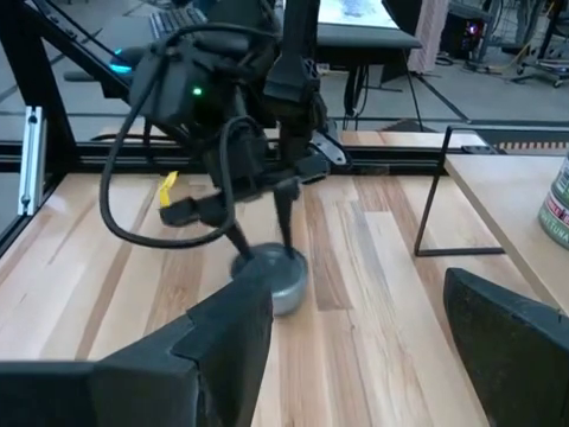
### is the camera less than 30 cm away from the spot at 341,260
No.

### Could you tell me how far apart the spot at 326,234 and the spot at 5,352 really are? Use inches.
A straight line from the spot at 326,234 to the spot at 5,352 would be 14.4 in long.

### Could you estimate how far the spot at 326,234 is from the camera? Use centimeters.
The camera is separated from the spot at 326,234 by 53.1 cm.

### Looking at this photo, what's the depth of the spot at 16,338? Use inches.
The camera is separated from the spot at 16,338 by 15.6 in.

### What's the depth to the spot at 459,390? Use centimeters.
The estimated depth of the spot at 459,390 from the camera is 34.3 cm.

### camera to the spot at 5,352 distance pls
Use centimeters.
The spot at 5,352 sits 38.4 cm from the camera.

